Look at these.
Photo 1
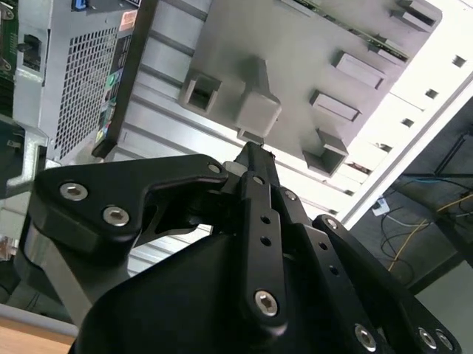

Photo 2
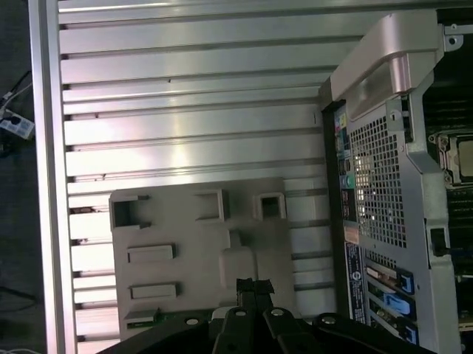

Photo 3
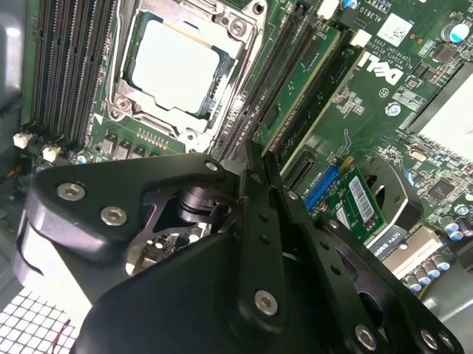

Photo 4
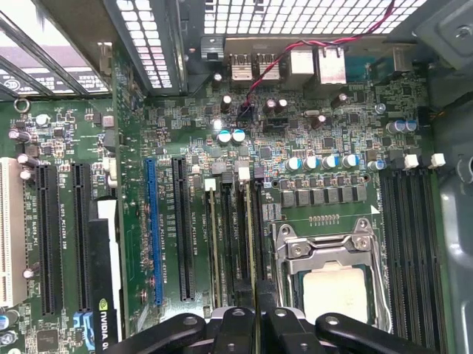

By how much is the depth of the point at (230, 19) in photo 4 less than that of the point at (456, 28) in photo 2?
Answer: 2.5 inches
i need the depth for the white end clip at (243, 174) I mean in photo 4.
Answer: 7.0 inches
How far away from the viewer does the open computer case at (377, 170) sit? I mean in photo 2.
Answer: 10.5 inches
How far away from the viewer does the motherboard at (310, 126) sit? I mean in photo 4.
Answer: 8.0 inches
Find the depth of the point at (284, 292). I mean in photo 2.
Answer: 14.2 inches
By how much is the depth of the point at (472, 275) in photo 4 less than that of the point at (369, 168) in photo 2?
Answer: 3.4 inches
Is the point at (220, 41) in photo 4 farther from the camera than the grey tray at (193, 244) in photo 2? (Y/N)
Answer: N
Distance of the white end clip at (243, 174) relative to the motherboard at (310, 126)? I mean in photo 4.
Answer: 2.5 inches
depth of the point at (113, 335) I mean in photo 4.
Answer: 4.6 inches
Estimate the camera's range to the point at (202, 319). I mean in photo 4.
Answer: 4.2 inches
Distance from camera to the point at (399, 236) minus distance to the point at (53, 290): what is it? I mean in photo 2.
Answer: -4.8 inches
